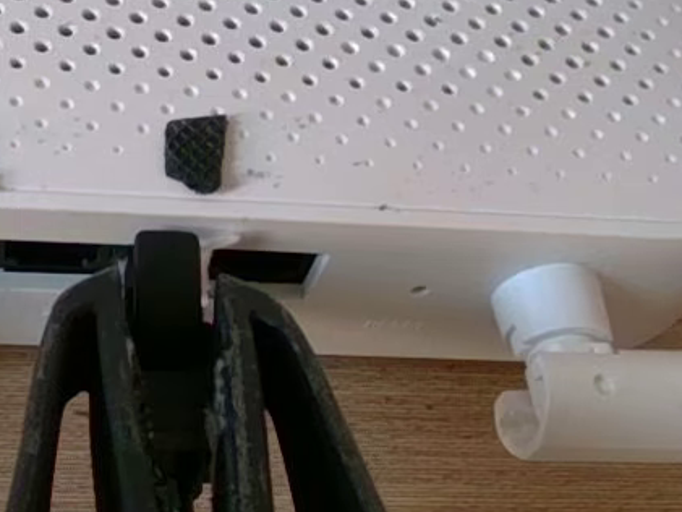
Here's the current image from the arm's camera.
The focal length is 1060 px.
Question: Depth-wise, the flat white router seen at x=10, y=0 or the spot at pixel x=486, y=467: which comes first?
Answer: flat white router seen at x=10, y=0

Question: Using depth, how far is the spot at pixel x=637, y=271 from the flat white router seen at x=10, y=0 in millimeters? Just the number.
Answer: 87

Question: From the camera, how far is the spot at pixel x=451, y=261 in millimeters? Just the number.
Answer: 141

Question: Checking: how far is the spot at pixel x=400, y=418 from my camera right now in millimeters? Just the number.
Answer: 158

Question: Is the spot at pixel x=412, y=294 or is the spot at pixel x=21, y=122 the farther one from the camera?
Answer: spot at pixel x=412, y=294

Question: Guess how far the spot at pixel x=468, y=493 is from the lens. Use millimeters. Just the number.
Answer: 154

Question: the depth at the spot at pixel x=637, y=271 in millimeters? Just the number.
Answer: 147

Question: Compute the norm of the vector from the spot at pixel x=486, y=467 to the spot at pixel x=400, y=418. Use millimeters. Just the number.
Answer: 13

